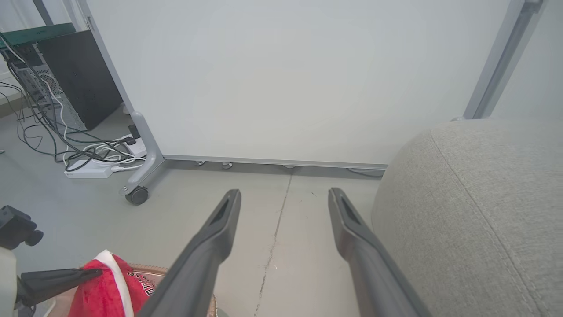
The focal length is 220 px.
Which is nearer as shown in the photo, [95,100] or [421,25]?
[421,25]

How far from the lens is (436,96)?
1.760ft

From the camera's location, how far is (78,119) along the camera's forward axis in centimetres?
116.4

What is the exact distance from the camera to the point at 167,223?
642mm

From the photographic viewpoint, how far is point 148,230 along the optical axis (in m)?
0.628

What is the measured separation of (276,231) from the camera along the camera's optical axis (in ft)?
1.964

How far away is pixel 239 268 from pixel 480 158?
1.622 feet

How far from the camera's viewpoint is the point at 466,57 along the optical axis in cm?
47.3

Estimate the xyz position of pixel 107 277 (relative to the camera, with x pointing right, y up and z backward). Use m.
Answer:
(-0.245, -0.142, -0.297)

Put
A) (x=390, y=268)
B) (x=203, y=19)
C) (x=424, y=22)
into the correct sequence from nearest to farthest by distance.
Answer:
(x=390, y=268), (x=424, y=22), (x=203, y=19)

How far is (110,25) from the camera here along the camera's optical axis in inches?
21.10

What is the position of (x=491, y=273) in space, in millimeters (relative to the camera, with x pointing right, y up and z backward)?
(167, -77, -165)

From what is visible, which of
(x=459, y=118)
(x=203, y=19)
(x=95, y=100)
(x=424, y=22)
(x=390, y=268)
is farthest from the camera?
(x=95, y=100)

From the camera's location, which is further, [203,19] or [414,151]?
[203,19]

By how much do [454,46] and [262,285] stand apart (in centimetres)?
68.4

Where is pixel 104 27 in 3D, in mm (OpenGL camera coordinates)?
(-461, 389, -541)

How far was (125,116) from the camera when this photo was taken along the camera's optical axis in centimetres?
135.6

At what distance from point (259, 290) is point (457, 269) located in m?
0.392

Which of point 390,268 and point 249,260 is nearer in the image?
point 390,268

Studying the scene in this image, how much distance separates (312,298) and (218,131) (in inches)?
21.24

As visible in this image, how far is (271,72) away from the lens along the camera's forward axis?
55.8cm

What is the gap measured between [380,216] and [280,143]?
1.290ft

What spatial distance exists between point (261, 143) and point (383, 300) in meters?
0.665
